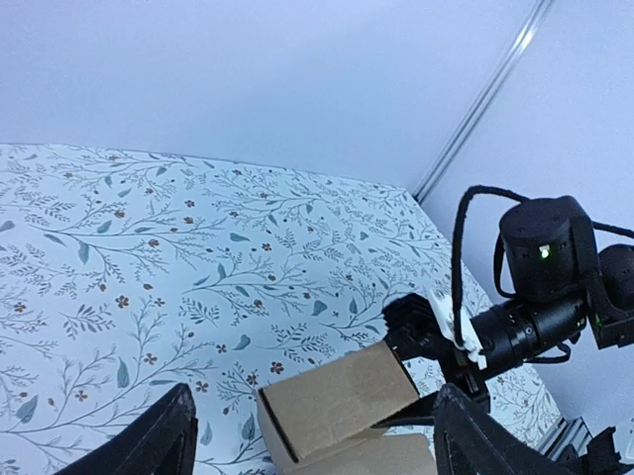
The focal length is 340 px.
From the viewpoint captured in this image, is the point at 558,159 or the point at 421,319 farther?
the point at 558,159

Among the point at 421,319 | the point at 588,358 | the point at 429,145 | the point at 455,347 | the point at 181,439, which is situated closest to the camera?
the point at 181,439

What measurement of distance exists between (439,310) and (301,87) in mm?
522

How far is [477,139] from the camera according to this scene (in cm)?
79.7

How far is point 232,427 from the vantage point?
29.9cm

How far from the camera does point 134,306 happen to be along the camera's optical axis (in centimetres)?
34.9

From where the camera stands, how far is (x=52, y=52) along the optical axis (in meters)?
0.36

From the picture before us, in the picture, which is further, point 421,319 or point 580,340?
point 580,340

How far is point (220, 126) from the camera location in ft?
1.95

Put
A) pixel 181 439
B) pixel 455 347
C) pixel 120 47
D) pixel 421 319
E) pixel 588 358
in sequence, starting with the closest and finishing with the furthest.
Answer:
pixel 181 439
pixel 421 319
pixel 455 347
pixel 120 47
pixel 588 358

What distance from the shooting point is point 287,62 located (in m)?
0.55

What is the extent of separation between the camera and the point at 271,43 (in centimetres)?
51.1

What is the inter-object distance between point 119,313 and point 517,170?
2.722ft

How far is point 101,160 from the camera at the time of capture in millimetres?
493

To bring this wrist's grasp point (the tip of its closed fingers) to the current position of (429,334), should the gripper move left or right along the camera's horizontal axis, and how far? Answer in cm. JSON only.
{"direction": "right", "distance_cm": 6.9}

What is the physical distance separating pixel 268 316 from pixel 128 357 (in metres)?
0.18

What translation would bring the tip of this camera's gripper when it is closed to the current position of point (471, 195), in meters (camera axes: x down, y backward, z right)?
(-0.079, -0.132, 0.112)

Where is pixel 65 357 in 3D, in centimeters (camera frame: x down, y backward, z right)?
(12.9, -26.6, -25.5)

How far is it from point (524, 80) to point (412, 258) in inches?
21.05

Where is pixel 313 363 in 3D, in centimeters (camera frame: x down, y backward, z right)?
(16.4, -39.9, -0.1)

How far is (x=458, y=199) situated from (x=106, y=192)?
2.686ft

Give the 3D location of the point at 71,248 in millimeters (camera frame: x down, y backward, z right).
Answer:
(21, -356, -310)

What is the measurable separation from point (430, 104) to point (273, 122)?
38.0cm

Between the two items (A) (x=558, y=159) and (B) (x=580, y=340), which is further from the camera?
(A) (x=558, y=159)

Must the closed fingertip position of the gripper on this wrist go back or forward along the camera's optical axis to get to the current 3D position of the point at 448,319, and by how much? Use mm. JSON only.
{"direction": "forward", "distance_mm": 106}

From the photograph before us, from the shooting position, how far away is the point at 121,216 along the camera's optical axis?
1.421ft

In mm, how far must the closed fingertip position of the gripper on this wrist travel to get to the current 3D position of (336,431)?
135
